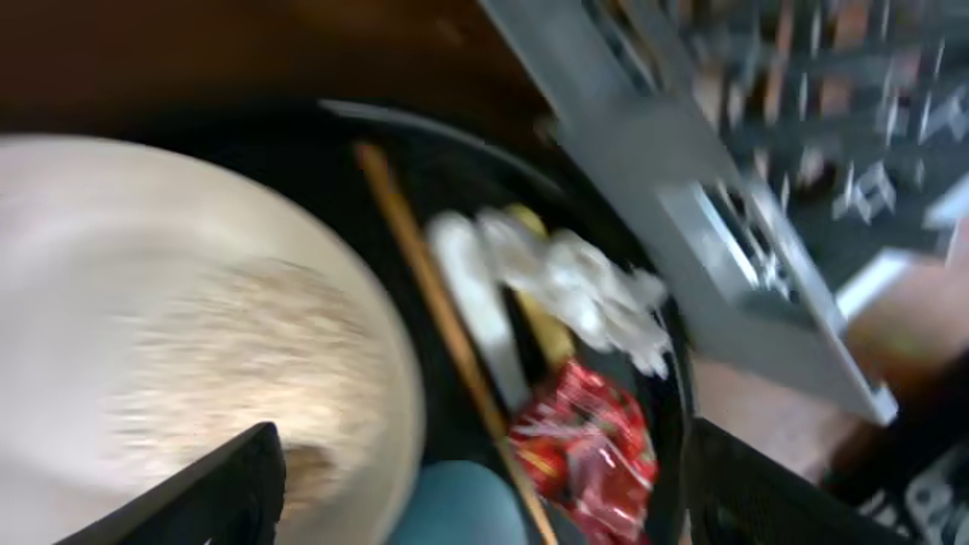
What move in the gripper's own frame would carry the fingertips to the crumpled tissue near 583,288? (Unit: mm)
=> Go 42 mm right, 28 mm down and 120 mm forward.
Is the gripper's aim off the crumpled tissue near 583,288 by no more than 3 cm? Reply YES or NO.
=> NO
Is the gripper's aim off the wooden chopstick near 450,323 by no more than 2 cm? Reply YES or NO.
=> NO
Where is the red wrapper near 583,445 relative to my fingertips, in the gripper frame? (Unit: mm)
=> Using the gripper's own axes, the move from the fingertips to the red wrapper near 583,445 is 46 mm right, 105 mm down and 104 mm forward.
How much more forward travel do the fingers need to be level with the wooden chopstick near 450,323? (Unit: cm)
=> About 12.4 cm.
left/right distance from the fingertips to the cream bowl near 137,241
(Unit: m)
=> 0.138 m left, roughly.
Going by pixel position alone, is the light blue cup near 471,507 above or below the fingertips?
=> The light blue cup near 471,507 appears below the fingertips in the picture.
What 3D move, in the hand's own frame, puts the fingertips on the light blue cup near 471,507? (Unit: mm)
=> The fingertips will meet the light blue cup near 471,507 after a gripper-frame move of 8 mm left, 139 mm down and 97 mm forward.
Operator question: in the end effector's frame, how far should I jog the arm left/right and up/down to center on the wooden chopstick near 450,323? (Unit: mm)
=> You'd move 17 mm left and 48 mm down.
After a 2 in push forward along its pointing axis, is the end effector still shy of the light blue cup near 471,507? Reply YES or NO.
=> YES
